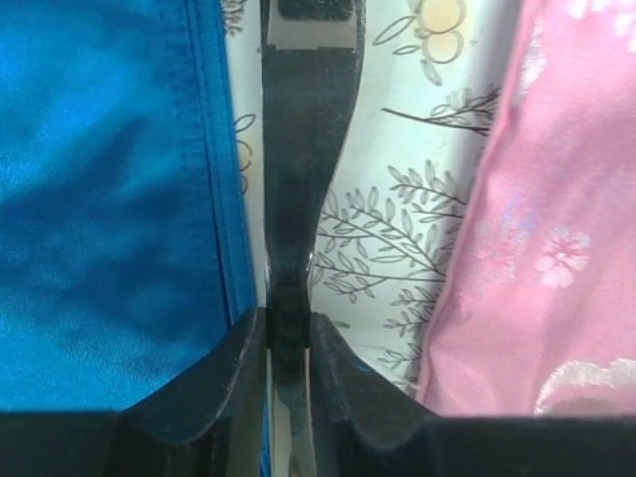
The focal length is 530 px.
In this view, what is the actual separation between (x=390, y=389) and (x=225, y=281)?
0.075 meters

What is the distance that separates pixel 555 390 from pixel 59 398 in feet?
0.518

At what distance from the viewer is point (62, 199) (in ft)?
0.468

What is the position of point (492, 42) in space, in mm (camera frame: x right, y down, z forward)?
(41, -46, 127)

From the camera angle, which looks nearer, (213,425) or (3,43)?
(213,425)

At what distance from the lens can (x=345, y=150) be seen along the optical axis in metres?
0.138

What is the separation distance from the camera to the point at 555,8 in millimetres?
110

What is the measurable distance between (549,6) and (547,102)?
2.0 centimetres

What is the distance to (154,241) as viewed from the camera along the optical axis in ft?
0.484

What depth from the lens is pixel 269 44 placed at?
11.3cm

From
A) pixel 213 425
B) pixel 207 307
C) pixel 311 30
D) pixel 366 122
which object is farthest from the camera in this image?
pixel 207 307

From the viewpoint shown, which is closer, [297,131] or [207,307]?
[297,131]

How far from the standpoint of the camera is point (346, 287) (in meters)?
0.154

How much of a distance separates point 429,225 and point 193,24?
0.079 metres

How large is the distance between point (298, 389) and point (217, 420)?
0.087 metres

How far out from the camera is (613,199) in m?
0.134

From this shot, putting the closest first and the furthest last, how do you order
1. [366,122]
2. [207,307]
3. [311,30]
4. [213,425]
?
[213,425], [311,30], [366,122], [207,307]

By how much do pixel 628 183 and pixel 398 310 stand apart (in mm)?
68

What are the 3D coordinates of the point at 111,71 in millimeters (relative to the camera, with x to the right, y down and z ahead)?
(-51, -41, 128)

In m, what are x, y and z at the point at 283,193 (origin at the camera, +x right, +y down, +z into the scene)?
(-0.008, -0.011, 0.129)

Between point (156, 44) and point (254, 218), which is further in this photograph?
point (254, 218)

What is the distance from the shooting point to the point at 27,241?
148 millimetres

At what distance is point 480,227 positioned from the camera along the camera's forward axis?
0.435 feet
